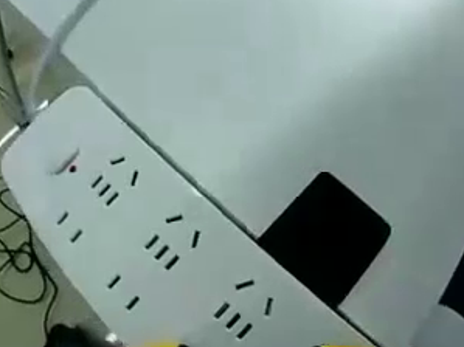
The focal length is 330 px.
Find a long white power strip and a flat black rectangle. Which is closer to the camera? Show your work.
Long white power strip: pixel (166, 265), depth ≈ 13.4 cm
Flat black rectangle: pixel (323, 236), depth ≈ 15.5 cm
Comparison: 13.4 < 15.5
Closer: long white power strip
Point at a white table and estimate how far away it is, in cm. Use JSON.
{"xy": [346, 27], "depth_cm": 22.2}
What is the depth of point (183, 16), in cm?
21.3
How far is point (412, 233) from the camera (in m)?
0.159
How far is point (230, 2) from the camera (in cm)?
22.3
